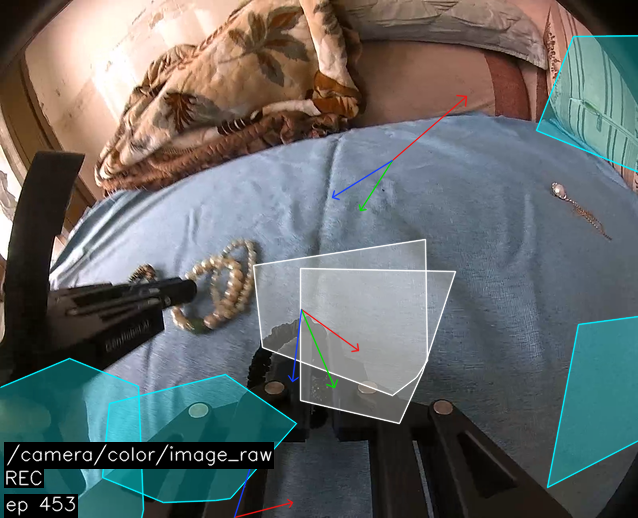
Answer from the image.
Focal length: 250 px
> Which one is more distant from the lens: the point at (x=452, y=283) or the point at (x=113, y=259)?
point at (x=113, y=259)
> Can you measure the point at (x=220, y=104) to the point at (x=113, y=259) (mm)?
309
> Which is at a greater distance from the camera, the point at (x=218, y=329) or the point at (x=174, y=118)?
point at (x=174, y=118)
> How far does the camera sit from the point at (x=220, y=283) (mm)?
191
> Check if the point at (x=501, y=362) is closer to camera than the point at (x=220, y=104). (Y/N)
Y
